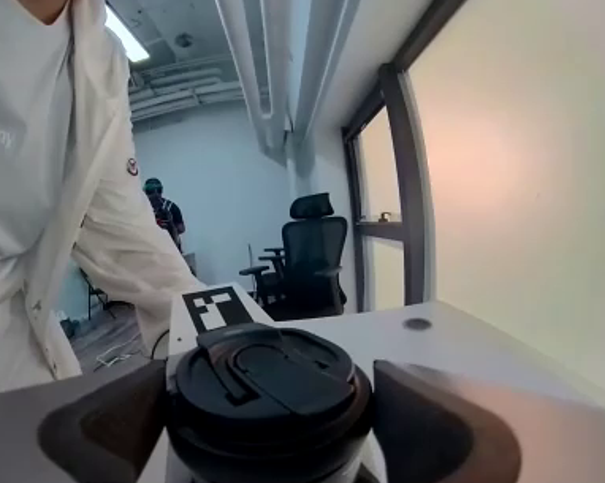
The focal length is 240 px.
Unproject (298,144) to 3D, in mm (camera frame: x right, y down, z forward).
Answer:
(-27, -1151, 2759)

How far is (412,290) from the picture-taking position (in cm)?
129.3

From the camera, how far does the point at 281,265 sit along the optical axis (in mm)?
2081

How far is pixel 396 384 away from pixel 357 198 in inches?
87.72

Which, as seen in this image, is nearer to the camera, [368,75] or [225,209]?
[368,75]

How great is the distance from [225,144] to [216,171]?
0.383 meters

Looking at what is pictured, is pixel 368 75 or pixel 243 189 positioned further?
pixel 243 189

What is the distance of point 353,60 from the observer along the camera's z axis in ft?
4.093

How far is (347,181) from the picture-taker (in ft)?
7.628

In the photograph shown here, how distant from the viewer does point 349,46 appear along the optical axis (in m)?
1.114

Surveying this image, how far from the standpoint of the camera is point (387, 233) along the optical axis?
1.735 m

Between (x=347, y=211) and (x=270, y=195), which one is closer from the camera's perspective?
(x=347, y=211)

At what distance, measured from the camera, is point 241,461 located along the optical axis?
59 millimetres

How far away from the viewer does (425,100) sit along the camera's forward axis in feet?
3.667

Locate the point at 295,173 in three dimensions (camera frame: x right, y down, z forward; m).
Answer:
(-0.075, -0.831, 2.870)

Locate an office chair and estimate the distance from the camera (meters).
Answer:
[314,251], 1.841 meters

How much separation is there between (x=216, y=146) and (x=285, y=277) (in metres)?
2.096

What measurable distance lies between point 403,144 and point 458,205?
47.9cm
